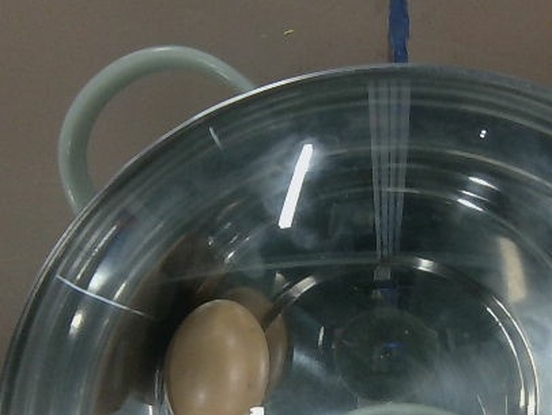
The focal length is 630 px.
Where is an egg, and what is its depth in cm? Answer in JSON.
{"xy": [219, 368], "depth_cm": 24.6}
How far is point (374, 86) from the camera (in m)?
0.18
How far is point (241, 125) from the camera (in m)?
0.19
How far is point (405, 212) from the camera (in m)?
0.25
